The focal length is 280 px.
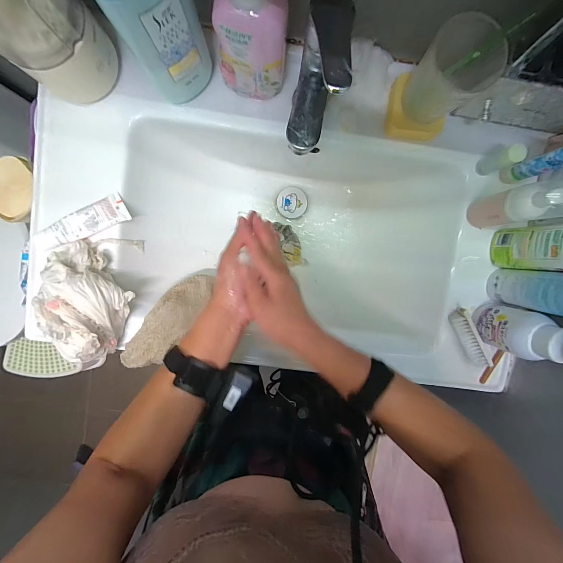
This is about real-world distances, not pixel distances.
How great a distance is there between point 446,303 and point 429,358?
3.96 inches

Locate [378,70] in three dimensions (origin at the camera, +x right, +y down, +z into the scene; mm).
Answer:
(144, -314, 423)

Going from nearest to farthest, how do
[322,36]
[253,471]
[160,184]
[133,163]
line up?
[322,36] < [253,471] < [133,163] < [160,184]

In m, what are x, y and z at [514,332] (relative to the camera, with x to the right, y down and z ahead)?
(0.332, 0.072, 0.404)

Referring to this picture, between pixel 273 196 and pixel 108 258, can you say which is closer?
pixel 108 258

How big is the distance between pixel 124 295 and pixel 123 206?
0.462 feet

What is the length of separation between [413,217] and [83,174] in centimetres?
57.8

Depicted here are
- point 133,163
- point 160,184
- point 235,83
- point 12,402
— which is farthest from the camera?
point 12,402

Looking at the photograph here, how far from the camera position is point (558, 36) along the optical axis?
32.4 centimetres

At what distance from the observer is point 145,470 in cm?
29.3

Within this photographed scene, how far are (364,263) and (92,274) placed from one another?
48.4cm

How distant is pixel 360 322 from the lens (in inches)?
23.15

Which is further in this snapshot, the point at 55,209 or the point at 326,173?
the point at 326,173

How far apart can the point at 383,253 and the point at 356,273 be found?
0.220 ft

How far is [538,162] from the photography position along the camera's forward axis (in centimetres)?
39.3

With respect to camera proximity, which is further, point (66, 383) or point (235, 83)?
point (66, 383)

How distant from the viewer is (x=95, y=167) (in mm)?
465

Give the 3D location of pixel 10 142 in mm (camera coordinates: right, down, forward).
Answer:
(-659, -339, 692)

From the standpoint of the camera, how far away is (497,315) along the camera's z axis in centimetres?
43.3

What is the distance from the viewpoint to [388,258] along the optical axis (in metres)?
0.566

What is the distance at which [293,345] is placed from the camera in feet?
1.110

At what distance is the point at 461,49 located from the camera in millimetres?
349

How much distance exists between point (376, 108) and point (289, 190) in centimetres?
21.0
